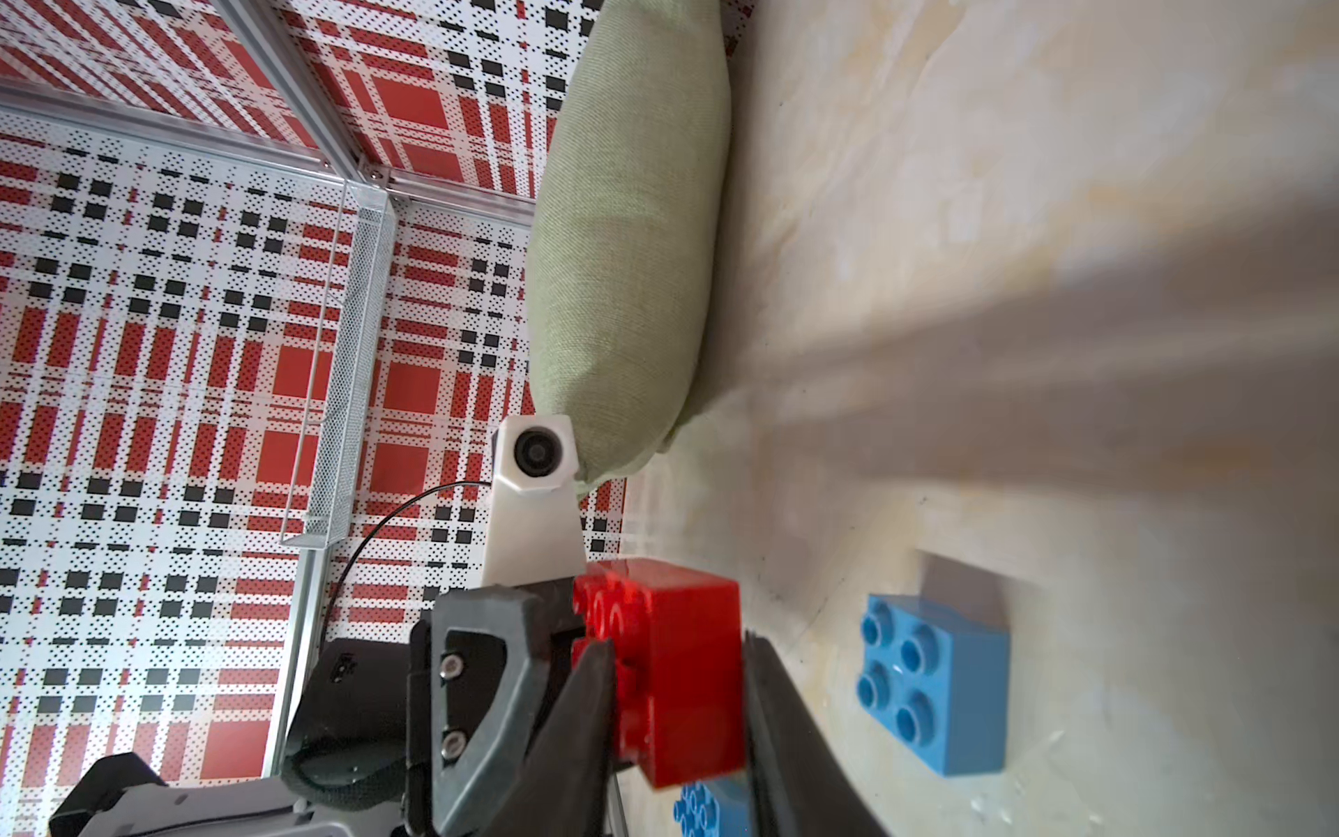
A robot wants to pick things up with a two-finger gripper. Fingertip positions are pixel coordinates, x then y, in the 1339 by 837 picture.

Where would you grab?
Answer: [[930, 796], [960, 554]]

